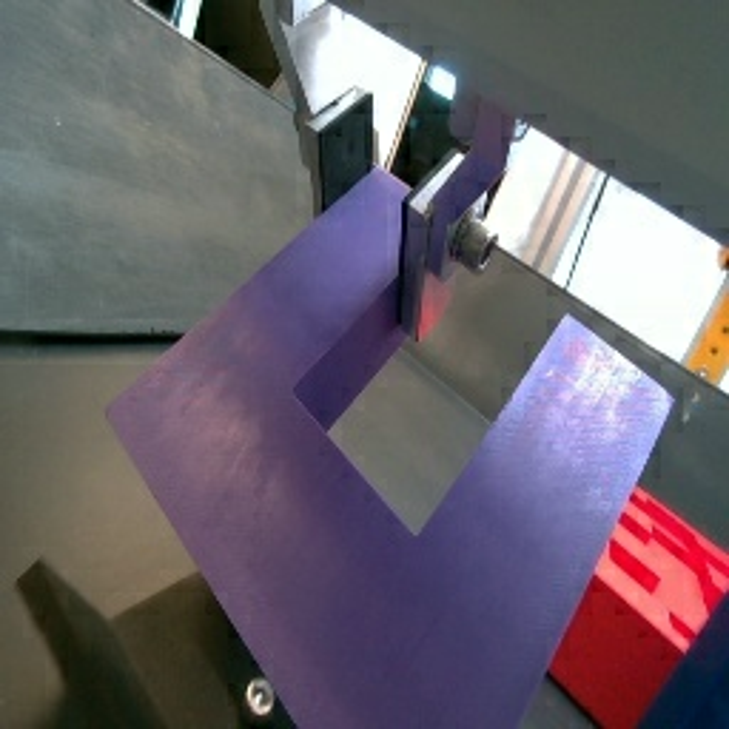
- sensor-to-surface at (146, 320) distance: 11.6 inches
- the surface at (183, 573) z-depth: 7.1 inches
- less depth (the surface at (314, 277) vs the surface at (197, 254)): The surface at (314, 277)
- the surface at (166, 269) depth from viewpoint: 12.5 inches
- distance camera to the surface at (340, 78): 7.8 inches
